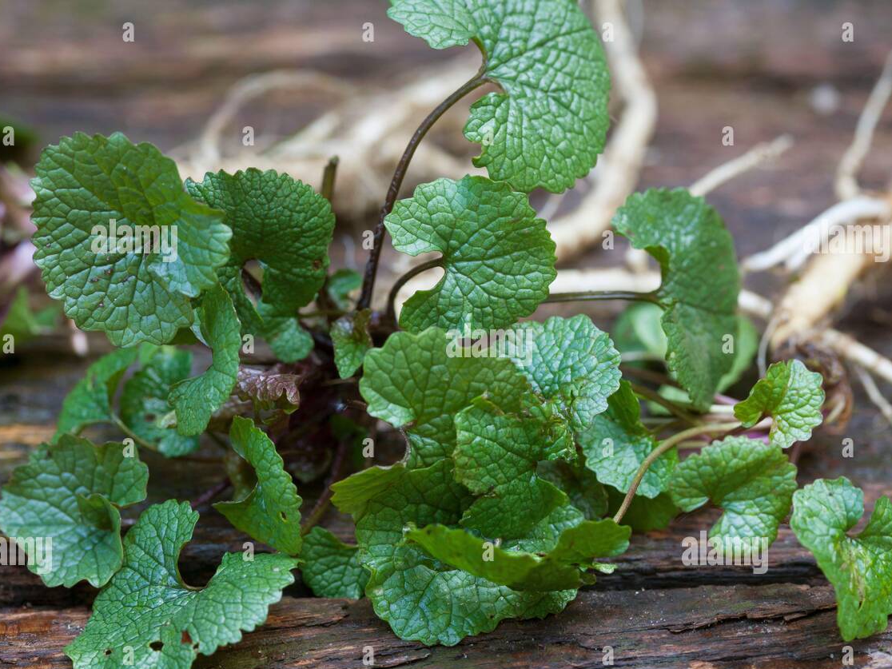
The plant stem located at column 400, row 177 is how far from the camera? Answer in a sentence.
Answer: Seen from the camera, the plant stem located at column 400, row 177 lies at a depth of 35.8 cm.
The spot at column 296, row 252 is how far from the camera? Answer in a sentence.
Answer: Seen from the camera, the spot at column 296, row 252 lies at a depth of 35.7 cm.
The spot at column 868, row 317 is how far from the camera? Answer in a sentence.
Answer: Seen from the camera, the spot at column 868, row 317 lies at a depth of 51.4 cm.
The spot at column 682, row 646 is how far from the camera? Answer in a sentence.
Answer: Seen from the camera, the spot at column 682, row 646 lies at a depth of 35.2 cm.
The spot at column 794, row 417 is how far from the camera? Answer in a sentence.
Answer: Seen from the camera, the spot at column 794, row 417 lies at a depth of 35.4 cm.
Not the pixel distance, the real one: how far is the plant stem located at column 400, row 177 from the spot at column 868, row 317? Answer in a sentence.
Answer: The direct distance between the plant stem located at column 400, row 177 and the spot at column 868, row 317 works out to 23.0 cm.
